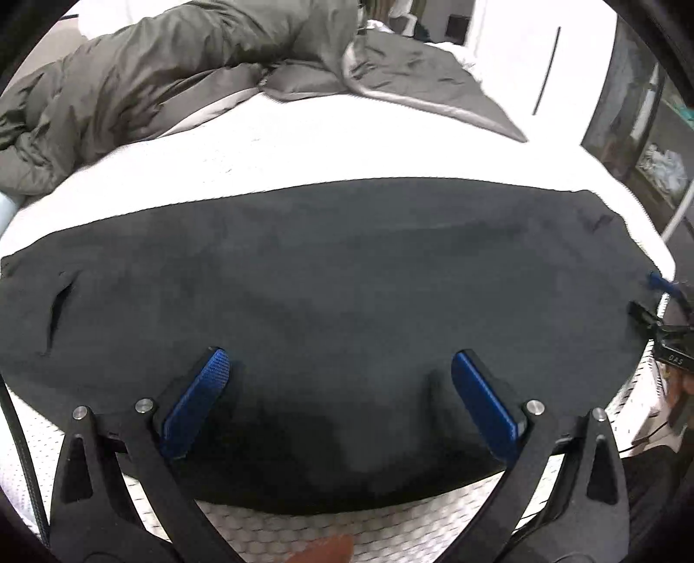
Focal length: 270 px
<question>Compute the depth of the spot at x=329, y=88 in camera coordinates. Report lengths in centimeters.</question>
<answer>~52.7 cm</answer>
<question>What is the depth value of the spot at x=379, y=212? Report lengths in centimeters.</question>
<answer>~22.5 cm</answer>
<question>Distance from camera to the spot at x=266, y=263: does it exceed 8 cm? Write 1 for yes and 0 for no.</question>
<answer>1</answer>
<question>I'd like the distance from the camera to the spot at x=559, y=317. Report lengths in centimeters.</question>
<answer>~16.2 cm</answer>
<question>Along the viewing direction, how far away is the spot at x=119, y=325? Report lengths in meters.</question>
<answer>~0.134 m</answer>
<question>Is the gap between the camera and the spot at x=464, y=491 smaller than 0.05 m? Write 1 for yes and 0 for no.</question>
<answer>0</answer>
